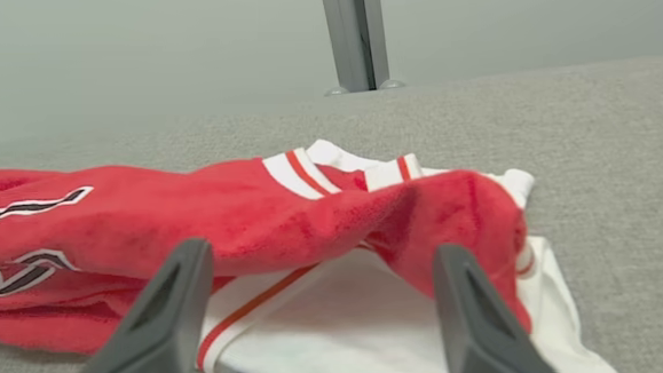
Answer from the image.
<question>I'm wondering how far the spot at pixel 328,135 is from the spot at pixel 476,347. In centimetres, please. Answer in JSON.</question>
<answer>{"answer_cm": 26.6}</answer>
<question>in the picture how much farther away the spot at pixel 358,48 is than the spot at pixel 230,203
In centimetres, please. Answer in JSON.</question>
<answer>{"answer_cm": 51.2}</answer>
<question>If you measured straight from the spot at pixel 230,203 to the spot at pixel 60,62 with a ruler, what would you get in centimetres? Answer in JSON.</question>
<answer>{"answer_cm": 67.4}</answer>
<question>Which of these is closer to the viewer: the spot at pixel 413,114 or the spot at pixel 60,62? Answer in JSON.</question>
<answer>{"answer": "spot at pixel 413,114"}</answer>
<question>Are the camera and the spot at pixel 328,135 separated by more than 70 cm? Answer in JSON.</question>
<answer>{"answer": false}</answer>
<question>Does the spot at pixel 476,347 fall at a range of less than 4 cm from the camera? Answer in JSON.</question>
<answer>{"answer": false}</answer>
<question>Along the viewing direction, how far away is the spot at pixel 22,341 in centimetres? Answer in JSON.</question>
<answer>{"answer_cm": 20.8}</answer>
